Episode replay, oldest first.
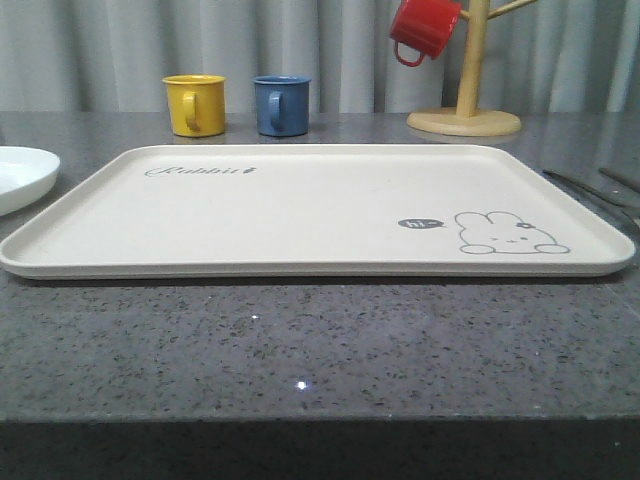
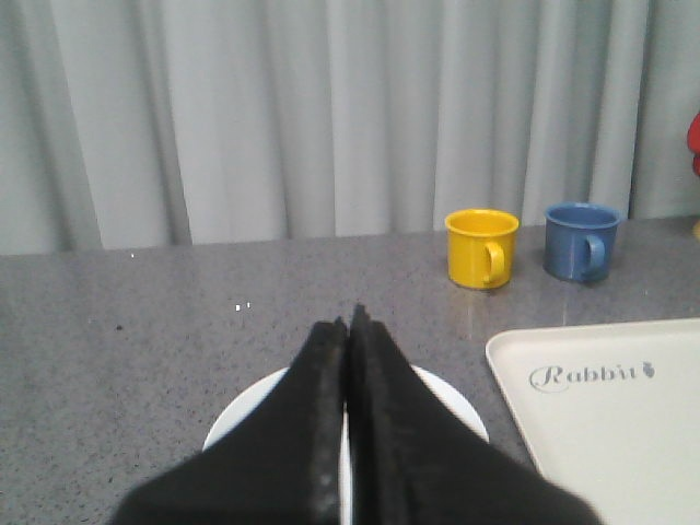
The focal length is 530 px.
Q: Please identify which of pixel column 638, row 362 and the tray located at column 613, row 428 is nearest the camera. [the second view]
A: It's the tray located at column 613, row 428.
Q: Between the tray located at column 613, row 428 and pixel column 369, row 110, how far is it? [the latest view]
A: 0.46 m
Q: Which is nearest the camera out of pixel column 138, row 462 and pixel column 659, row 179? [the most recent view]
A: Pixel column 138, row 462, I think.
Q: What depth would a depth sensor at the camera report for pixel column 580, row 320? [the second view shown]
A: That's 0.52 m.
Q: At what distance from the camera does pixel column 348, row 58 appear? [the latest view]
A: The camera is 0.67 m from pixel column 348, row 58.
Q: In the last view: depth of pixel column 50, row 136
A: I'd estimate 0.71 m.
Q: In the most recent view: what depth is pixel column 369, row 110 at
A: Approximately 0.69 m.
